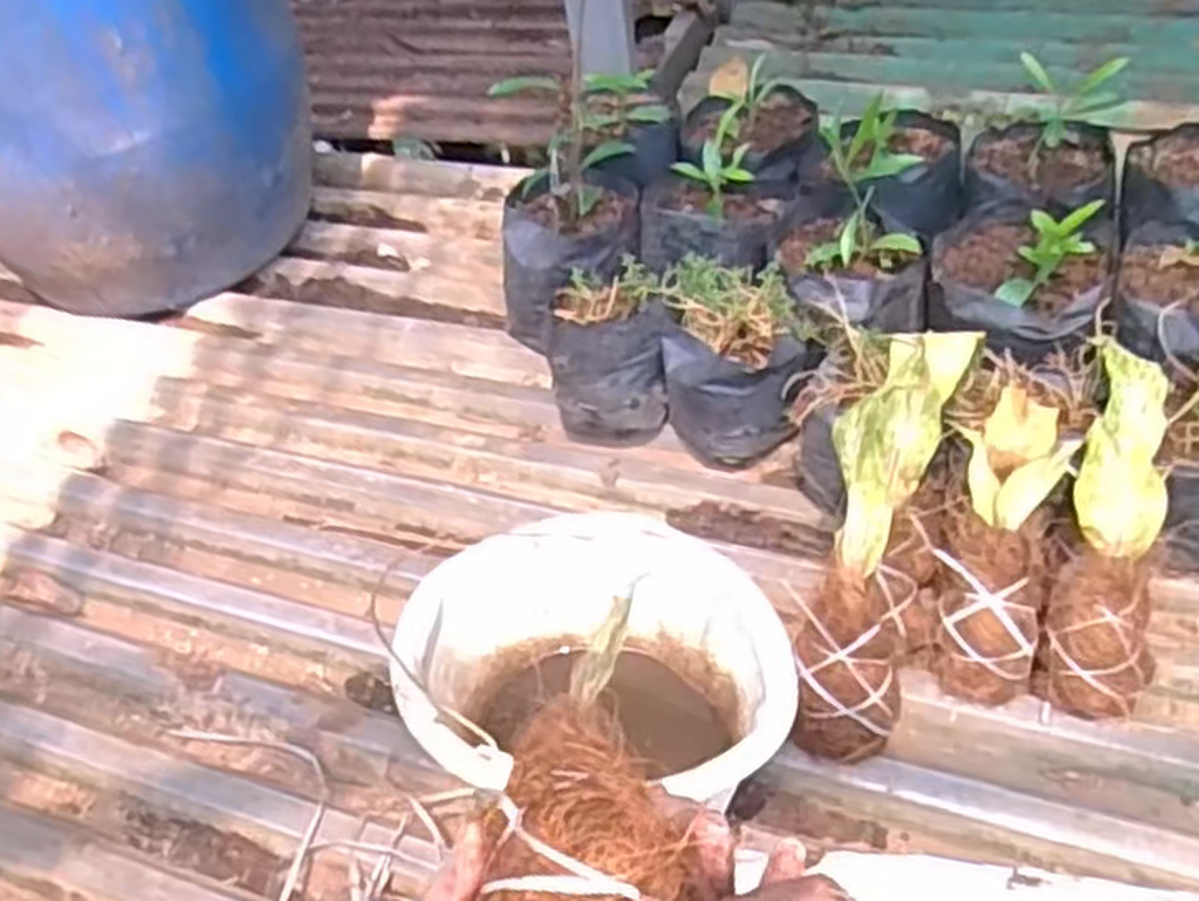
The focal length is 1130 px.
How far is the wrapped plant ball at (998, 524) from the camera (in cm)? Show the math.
Endpoints: (1026, 390), (959, 700)
Actual size ≈ 23.7 cm
Size in the image = √((1026 − 959)² + (700 − 390)²) = 317 px
Depth = focal length × actual size / size in the image = 1130 × 23.7 / 317 = 84.5 cm
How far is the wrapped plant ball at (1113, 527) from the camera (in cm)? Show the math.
Endpoints: (1118, 342), (1089, 718)
Actual size ≈ 28.0 cm
Size in the image = √((1118 − 1089)² + (718 − 342)²) = 377 px
Depth = focal length × actual size / size in the image = 1130 × 28.0 / 377 = 83.9 cm
